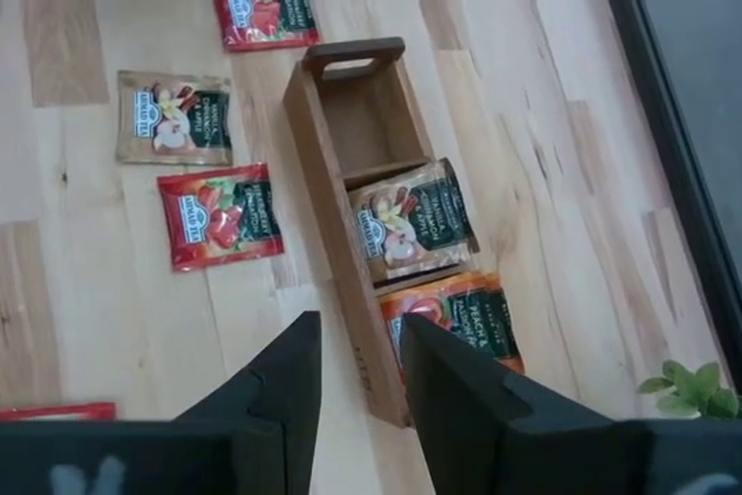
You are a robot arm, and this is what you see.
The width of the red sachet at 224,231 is 7 centimetres.
